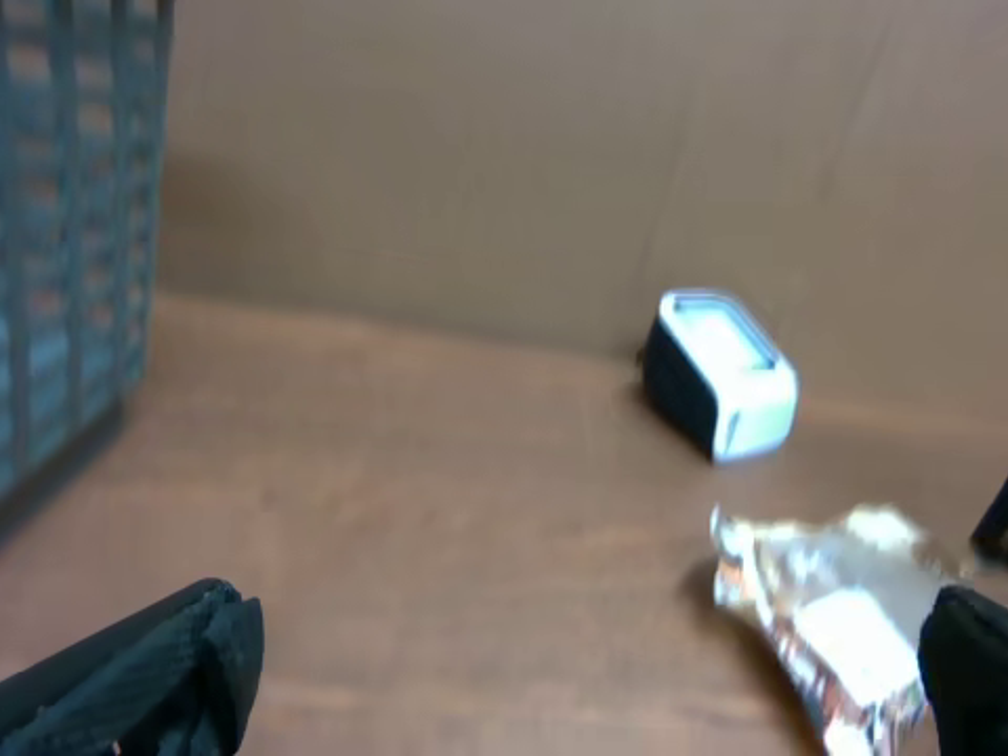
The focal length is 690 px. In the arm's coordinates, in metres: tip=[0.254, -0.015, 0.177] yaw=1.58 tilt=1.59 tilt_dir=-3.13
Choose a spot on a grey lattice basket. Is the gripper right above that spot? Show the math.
Grey lattice basket: at (32, 74)
Spot straight below the gripper: below the image
Error right in the image ≈ -0.210 m
Error up in the image ≈ 0.200 m
Image right, in the arm's axes = (cos(yaw), sin(yaw)) = (cos(1.58), sin(1.58)) = (-0.009, 1.000)
Image up, in the arm's axes = (-sin(yaw), cos(yaw)) = (-1.000, -0.009)
Move = error right × image right + error up × image up = -0.210 × (-0.009, 1.000) + 0.200 × (-1.000, -0.009) = (-0.198, -0.212) m
Target = tip + move = (0.254, -0.015) + (-0.198, -0.212) = (0.056, -0.227) m
Distance to move = √((-0.198)² + (-0.212)²) = 0.290 m
Lined up (within 0.02 m)? 0.290 ≥ 0.02, so no
